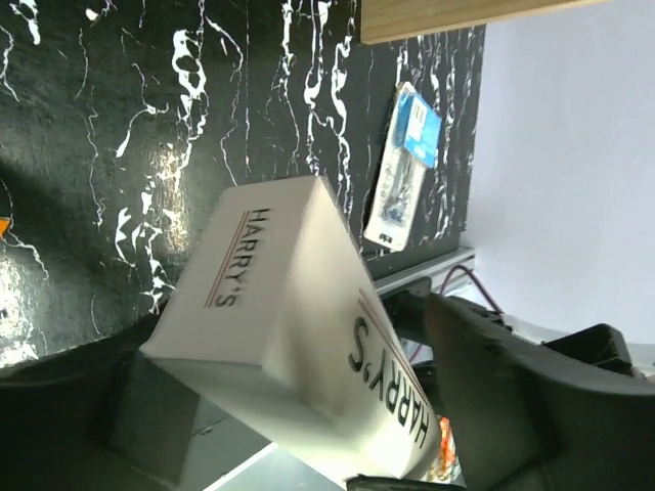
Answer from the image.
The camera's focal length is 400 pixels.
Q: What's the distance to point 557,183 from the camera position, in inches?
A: Somewhere near 26.9 inches.
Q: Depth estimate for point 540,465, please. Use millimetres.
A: Looks like 75 millimetres.
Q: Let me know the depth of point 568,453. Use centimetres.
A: 6.7 centimetres from the camera.
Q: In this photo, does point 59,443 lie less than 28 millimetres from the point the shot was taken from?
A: no
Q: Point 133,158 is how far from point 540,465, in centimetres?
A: They're about 26.6 centimetres apart.
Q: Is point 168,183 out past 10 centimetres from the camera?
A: yes
